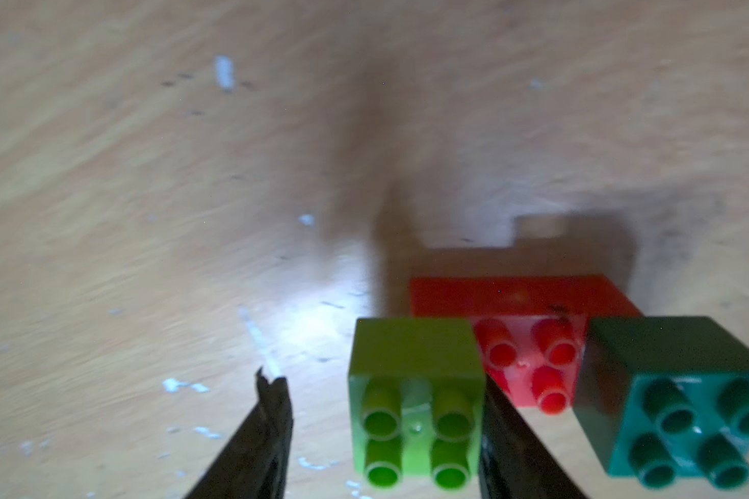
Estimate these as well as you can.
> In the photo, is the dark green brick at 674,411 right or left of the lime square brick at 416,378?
right
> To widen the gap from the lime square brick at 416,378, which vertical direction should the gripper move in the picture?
down
